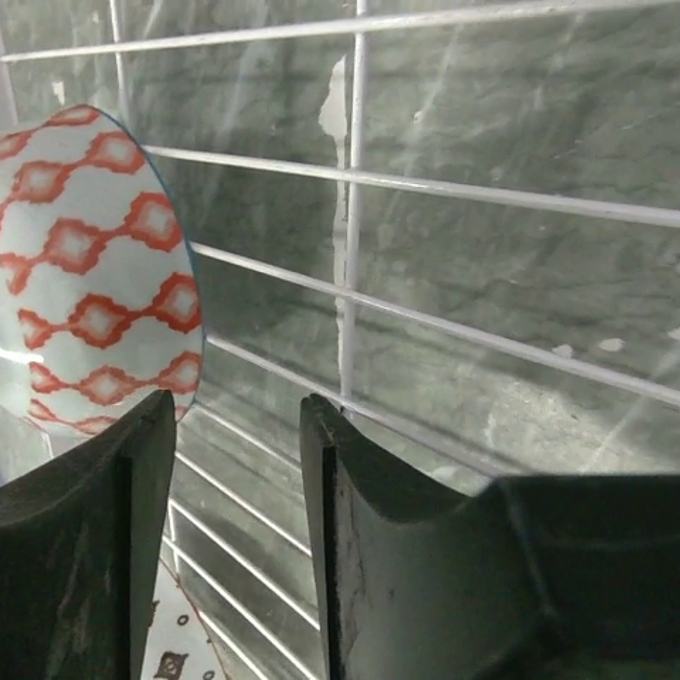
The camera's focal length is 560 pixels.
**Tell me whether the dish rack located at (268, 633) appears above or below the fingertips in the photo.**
below

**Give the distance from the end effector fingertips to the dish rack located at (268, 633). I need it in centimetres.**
19.4 centimetres

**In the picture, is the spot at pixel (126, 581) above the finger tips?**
no

